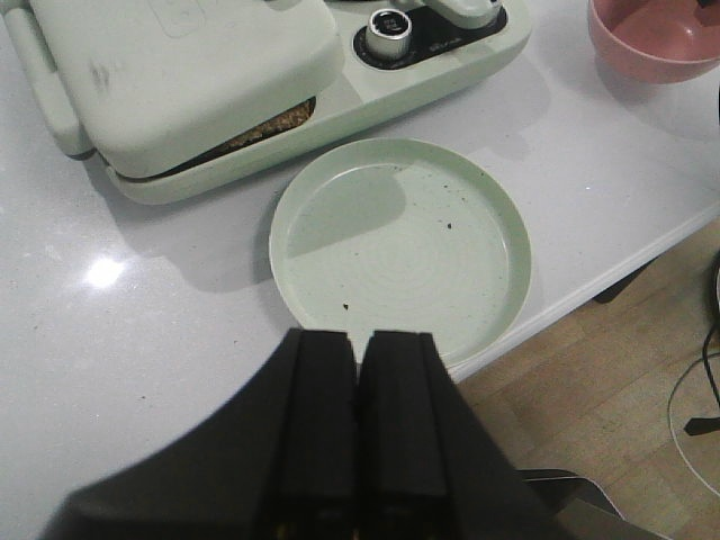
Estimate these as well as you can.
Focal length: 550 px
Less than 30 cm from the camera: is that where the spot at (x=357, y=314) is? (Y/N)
N
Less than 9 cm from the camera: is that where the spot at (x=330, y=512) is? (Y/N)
Y
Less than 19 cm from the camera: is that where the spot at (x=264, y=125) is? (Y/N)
N
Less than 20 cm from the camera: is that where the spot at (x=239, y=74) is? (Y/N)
N
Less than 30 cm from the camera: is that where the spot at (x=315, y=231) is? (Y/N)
N
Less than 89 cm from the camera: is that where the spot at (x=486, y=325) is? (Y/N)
Y
